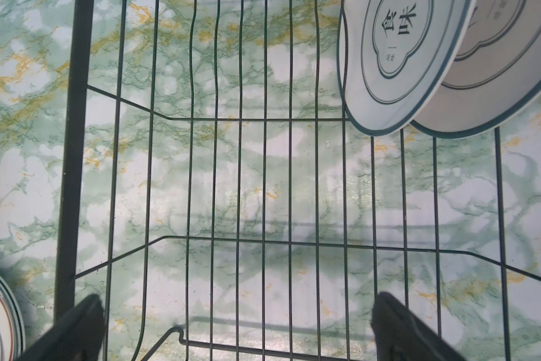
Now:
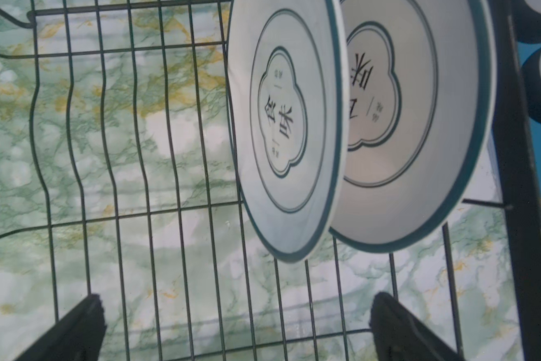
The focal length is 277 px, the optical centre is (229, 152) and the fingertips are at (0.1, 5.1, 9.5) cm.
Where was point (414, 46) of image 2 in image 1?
out of view
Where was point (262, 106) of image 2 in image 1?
[380, 22]
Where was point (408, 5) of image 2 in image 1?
out of view
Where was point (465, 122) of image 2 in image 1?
out of view
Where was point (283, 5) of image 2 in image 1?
out of view
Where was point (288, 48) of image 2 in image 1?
out of view
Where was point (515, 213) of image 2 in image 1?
out of view
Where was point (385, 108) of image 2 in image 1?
[509, 3]
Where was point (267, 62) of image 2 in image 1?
out of view
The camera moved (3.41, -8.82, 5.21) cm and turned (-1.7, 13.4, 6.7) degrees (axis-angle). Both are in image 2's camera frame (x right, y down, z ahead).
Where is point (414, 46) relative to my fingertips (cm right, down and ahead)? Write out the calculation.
Same point in image 1: out of view, so can't triangulate
Depth by eye ≈ 13.2 cm
Right of the camera ≈ 8.8 cm
Down from the camera ≈ -4.7 cm
From the fingertips = (right, down, depth) - fingertips = (8.8, -4.7, 13.2) - (0.1, 5.1, 9.5) = (8.7, -9.8, 3.7) cm
Is that point where the fingertips would close? no
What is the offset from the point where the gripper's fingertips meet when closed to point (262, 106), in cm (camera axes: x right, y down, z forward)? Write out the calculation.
Same point in image 1: (380, 22)
Lens distortion: small, but non-square pixels can throw off triangulation
Depth by eye ≈ 18.7 cm
Right of the camera ≈ 2.2 cm
Down from the camera ≈ -2.9 cm
From the fingertips = (right, down, depth) - fingertips = (2.2, -2.9, 18.7) - (0.1, 5.1, 9.5) = (2.1, -8.0, 9.2) cm
Is that point where the fingertips would close? no
